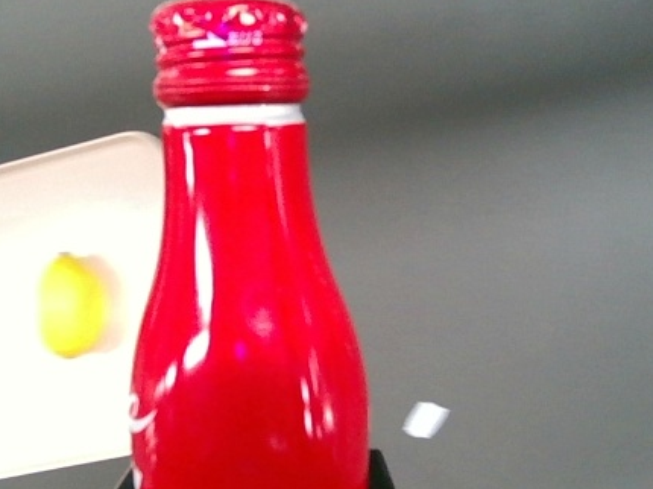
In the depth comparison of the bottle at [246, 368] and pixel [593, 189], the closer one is the bottle at [246, 368].
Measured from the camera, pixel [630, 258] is four hundred sixty-nine millimetres away.
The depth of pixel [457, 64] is four hundred seventy-six millimetres.
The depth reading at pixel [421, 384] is four hundred seventy-six millimetres.
